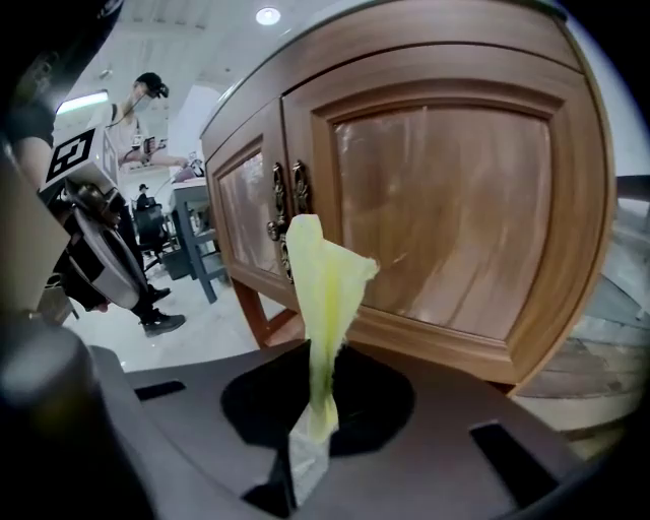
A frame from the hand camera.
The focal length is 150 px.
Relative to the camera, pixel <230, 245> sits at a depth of 0.313 m.
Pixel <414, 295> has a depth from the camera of 0.121 m.
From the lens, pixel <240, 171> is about 0.203 m away.
